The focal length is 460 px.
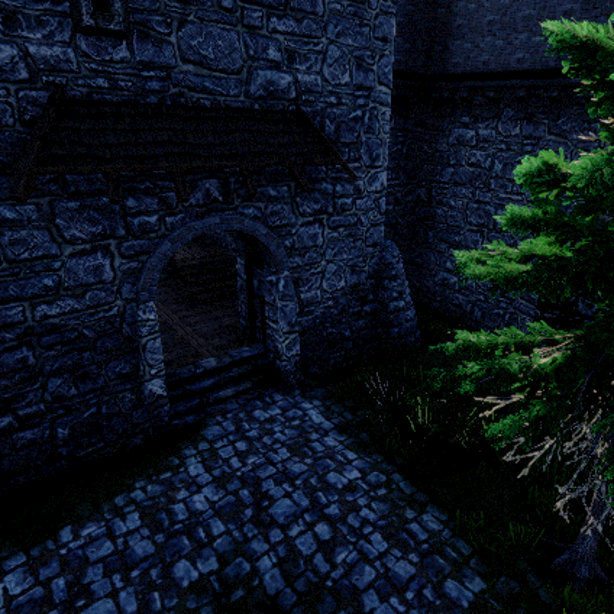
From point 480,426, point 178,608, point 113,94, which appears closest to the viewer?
point 178,608

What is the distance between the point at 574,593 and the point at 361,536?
3131 millimetres

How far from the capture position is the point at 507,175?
1360 cm

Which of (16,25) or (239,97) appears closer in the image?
(16,25)

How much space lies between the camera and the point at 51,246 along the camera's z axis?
27.5ft

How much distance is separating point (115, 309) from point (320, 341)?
5.07 m

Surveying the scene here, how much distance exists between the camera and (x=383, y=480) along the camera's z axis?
8461mm

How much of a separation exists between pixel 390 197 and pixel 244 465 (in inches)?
426

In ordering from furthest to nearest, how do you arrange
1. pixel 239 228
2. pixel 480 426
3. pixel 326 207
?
1. pixel 326 207
2. pixel 239 228
3. pixel 480 426

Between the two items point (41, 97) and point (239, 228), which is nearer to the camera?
point (41, 97)

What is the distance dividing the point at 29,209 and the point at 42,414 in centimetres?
358

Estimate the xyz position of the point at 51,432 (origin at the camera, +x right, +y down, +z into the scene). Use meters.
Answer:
(-4.48, 2.23, 9.04)

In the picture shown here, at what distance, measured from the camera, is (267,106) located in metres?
9.62

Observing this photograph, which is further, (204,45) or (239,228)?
(239,228)

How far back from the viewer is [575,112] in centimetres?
1152

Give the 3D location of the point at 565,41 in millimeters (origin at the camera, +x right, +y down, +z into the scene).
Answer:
(2673, -2741, 4411)

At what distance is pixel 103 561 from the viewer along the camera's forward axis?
23.9 ft

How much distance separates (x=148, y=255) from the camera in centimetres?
930

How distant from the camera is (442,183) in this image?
15771 mm

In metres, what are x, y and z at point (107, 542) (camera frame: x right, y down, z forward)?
(-2.93, 3.55, 7.54)

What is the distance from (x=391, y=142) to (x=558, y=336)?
11887 millimetres

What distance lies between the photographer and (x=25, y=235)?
26.7 feet

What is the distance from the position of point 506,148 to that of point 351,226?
19.4 ft
